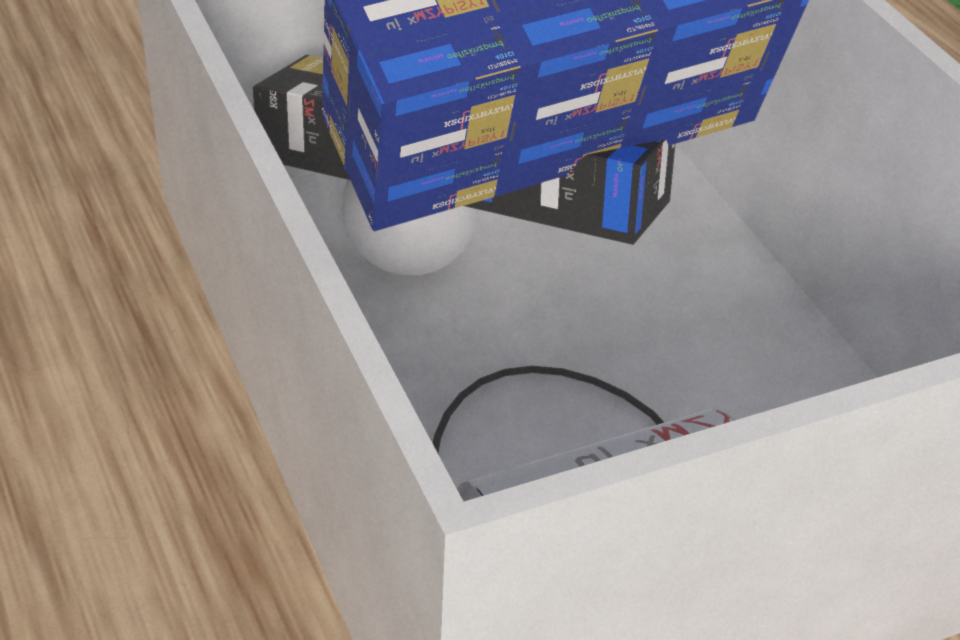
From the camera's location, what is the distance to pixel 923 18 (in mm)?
983

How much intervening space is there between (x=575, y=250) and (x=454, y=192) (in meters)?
0.179

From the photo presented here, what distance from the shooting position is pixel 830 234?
731 mm

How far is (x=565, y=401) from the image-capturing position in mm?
702

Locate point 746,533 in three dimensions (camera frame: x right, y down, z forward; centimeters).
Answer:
(8.9, 7.2, 49.4)

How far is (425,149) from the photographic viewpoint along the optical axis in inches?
22.83

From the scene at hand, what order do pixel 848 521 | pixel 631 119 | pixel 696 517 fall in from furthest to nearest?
pixel 631 119, pixel 848 521, pixel 696 517

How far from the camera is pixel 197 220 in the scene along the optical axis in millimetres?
716

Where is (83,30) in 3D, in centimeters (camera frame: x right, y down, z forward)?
(-25.1, -18.3, 93.0)

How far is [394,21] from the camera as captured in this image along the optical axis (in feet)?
1.840

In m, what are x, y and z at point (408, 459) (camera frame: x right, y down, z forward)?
(-0.022, 0.042, 0.447)

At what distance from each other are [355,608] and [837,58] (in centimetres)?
33.9

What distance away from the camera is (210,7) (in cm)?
73.2

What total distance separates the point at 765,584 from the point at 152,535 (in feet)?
0.881

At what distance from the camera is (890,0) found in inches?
39.32

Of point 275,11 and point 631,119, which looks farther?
point 275,11

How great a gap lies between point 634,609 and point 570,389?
0.725 ft

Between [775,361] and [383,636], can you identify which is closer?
[383,636]

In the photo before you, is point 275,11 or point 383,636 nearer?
point 383,636

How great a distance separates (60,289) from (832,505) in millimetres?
423

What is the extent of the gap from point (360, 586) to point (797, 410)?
0.187m

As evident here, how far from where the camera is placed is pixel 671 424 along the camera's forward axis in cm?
61.0

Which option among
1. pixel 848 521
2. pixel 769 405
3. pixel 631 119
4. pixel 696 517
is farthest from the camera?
pixel 769 405
